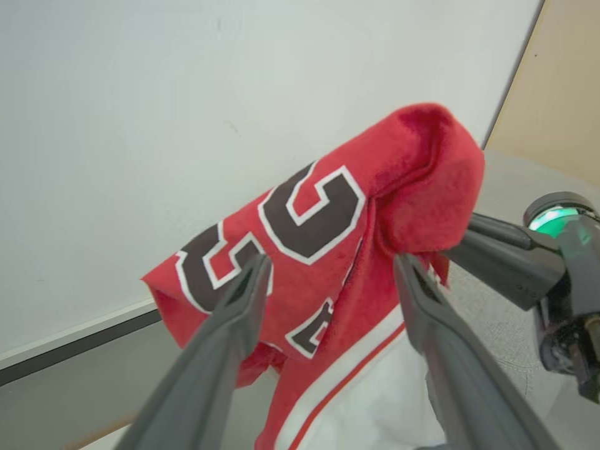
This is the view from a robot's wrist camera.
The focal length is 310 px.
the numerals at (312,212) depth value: 120 millimetres
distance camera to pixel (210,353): 73 millimetres
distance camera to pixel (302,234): 121 millimetres
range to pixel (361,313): 141 millimetres
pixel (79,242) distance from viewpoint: 539 millimetres
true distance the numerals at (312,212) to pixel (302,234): 10 millimetres
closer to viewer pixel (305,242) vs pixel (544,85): pixel (305,242)
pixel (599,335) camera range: 97 millimetres
